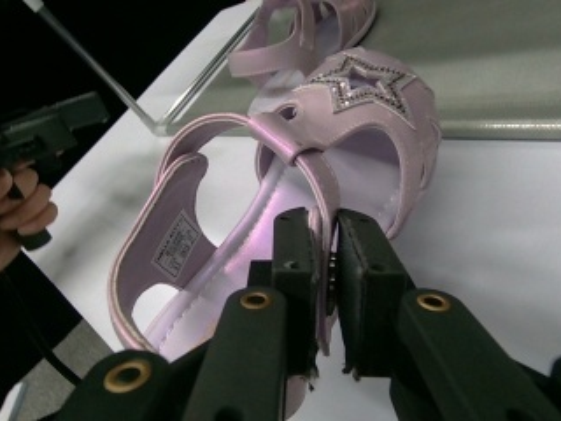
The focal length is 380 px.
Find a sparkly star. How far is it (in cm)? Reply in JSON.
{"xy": [362, 83], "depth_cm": 13.0}
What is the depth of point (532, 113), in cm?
19.8
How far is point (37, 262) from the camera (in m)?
0.428
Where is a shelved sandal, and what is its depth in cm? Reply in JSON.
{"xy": [370, 156], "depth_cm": 15.9}
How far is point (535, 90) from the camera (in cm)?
20.6
